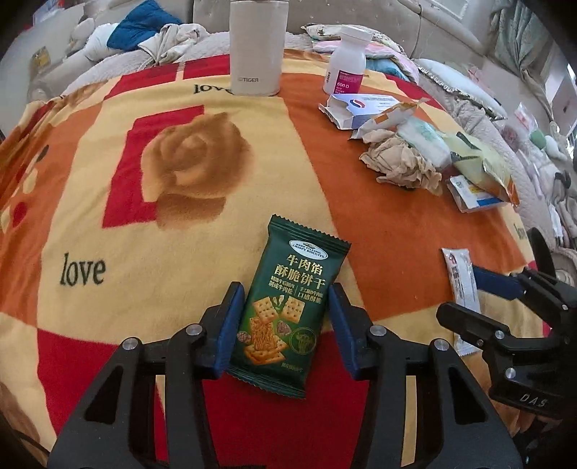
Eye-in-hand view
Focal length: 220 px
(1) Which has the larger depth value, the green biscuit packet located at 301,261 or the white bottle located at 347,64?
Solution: The white bottle is deeper.
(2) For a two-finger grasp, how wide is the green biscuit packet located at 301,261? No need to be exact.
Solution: Looks like 4 centimetres.
